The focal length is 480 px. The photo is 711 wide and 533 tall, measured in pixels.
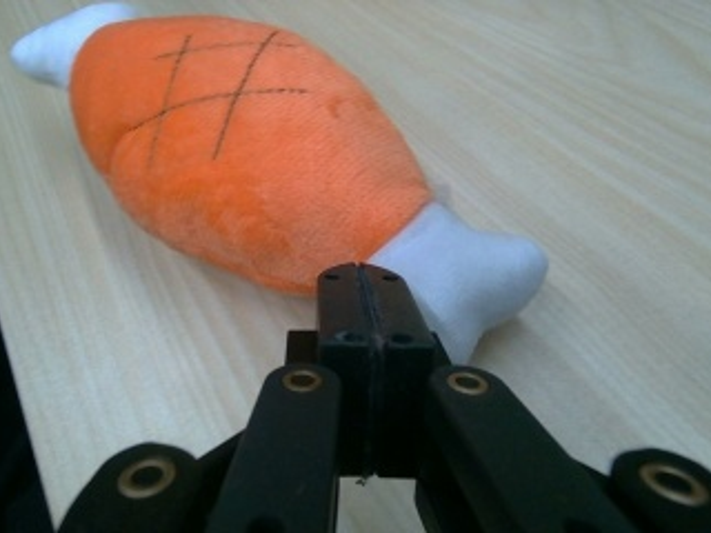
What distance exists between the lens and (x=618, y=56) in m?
0.190

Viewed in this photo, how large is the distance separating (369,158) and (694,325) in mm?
96

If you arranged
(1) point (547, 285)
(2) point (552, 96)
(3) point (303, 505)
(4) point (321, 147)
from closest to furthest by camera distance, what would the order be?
(3) point (303, 505)
(4) point (321, 147)
(1) point (547, 285)
(2) point (552, 96)

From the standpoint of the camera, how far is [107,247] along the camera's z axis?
0.164 m

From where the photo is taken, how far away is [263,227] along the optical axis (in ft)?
0.391

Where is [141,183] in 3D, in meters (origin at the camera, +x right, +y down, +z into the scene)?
(-0.058, -0.022, 0.124)

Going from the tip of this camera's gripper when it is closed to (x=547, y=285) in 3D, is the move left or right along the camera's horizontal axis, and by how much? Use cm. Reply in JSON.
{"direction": "right", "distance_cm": 5.7}

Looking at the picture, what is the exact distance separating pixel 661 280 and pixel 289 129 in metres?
0.111

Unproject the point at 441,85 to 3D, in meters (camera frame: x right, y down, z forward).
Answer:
(0.033, -0.070, 0.191)

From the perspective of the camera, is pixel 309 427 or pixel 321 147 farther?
pixel 321 147

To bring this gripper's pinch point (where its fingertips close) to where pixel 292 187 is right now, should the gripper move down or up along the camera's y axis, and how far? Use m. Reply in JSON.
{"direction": "up", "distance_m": 0.028}

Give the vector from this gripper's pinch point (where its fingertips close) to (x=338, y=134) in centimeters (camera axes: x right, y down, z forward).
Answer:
(-0.2, -4.1, 0.7)

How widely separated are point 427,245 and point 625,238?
8.0cm

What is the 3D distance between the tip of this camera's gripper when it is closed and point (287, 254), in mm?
19

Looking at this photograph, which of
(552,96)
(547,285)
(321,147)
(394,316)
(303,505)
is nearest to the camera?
(303,505)

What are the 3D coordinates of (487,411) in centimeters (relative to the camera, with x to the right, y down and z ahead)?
(1.7, 1.9, 6.5)

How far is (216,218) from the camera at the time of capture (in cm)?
12.0

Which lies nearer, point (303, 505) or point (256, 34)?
point (303, 505)

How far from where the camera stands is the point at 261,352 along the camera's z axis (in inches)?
5.50

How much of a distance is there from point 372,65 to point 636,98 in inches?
3.81

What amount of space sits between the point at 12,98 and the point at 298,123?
181 millimetres

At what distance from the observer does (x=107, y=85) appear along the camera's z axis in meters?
0.128

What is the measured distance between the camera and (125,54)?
128mm

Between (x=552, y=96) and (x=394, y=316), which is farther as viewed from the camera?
(x=552, y=96)

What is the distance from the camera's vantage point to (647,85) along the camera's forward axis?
181 mm

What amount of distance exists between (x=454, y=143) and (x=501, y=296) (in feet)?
0.283

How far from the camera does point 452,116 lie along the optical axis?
182mm
